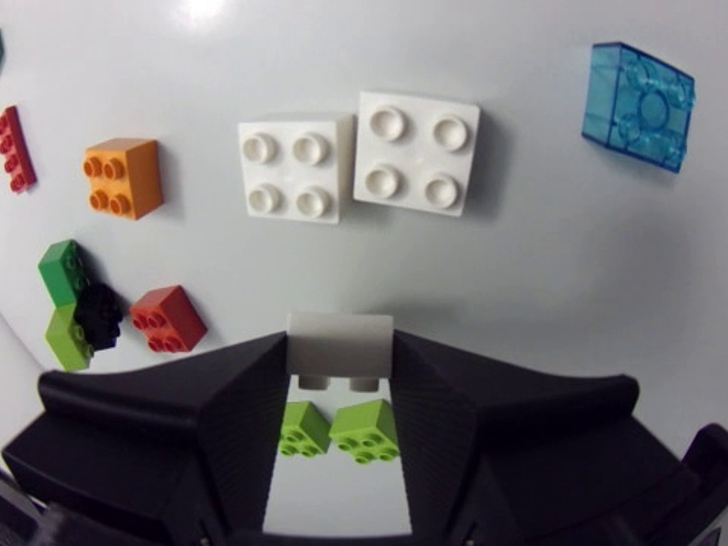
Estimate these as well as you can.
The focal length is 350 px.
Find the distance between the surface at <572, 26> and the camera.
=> 6.9 centimeters
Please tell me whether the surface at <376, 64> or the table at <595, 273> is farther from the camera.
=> The table at <595, 273>
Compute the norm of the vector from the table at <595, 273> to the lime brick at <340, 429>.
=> 14.3 centimeters
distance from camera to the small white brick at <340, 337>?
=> 10.2 centimeters
